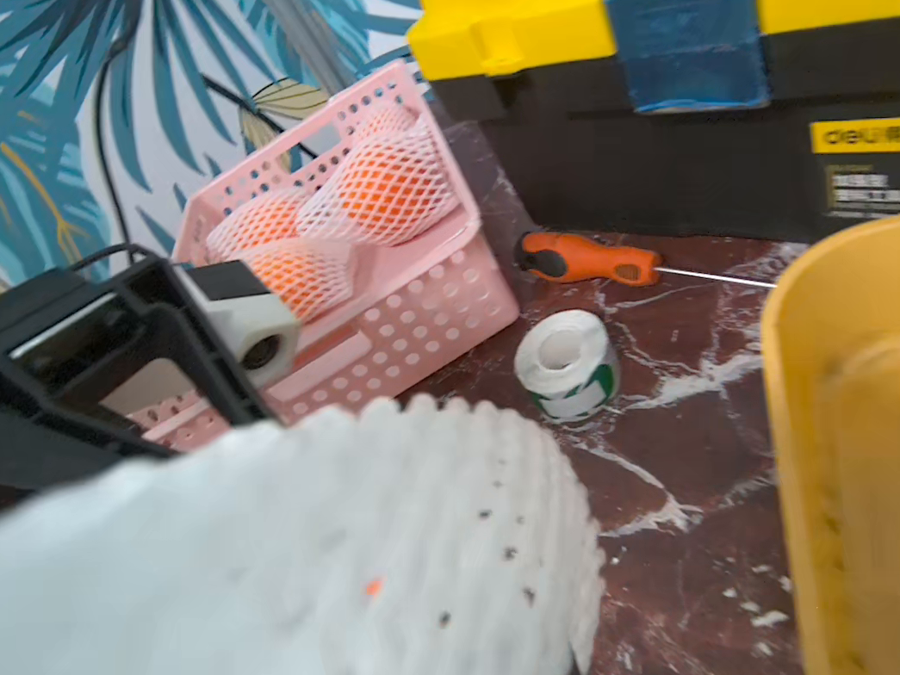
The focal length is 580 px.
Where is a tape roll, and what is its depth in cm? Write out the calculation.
Location: (565, 352)
Edges: (539, 322), (600, 406)
Apparent span = sqrt((600 - 539)^2 + (406 - 322)^2) = 104 px
Physical span: about 5.8 cm
Distance = focal length * physical span / apparent span = 580 * 5.8 / 104 = 32.3 cm
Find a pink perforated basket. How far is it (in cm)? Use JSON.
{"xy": [432, 299], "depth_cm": 34.9}
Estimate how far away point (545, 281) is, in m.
0.403
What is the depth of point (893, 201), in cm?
26.9
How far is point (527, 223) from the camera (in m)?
0.454
